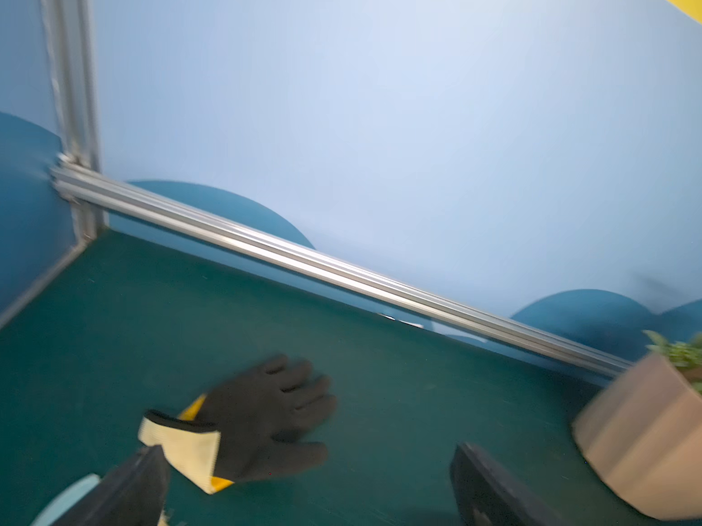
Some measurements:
[INFO] the black glove at (229, 442) horizontal side vs hand: Left
[INFO] the black glove at (229, 442) distance along gripper axis: 135 mm
